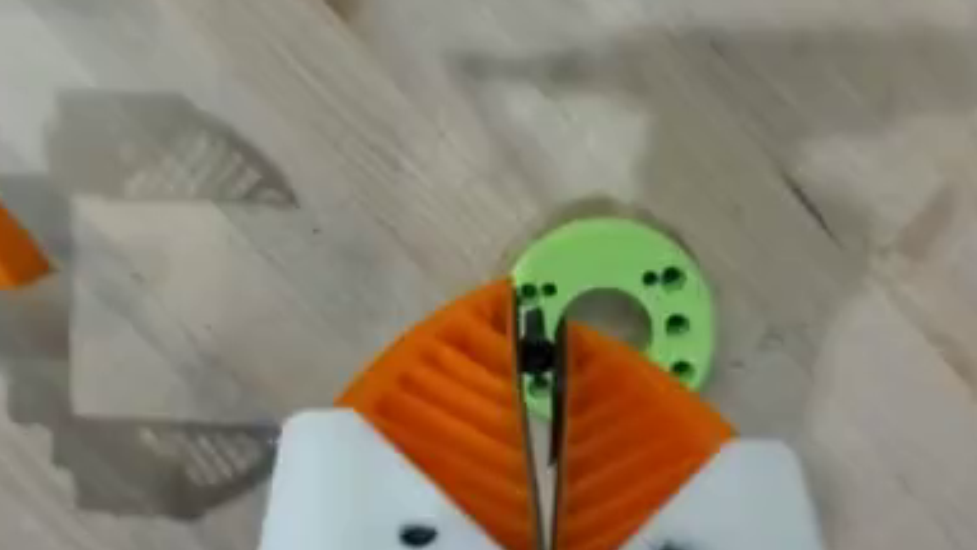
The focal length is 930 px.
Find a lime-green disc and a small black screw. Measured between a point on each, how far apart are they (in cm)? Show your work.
Lime-green disc: pixel (601, 253), depth ≈ 36.4 cm
Small black screw: pixel (415, 533), depth ≈ 13.7 cm
Difference across the image ≈ 6.0 cm
Depth difference = 36.4 - 13.7 = 22.7 cm
Distance = sqrt(difference across the image^2 + depth difference^2) = sqrt(6.0^2 + 22.7^2) = 23.5 cm
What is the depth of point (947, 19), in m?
0.360
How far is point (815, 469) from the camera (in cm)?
39.8
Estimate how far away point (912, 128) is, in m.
0.369
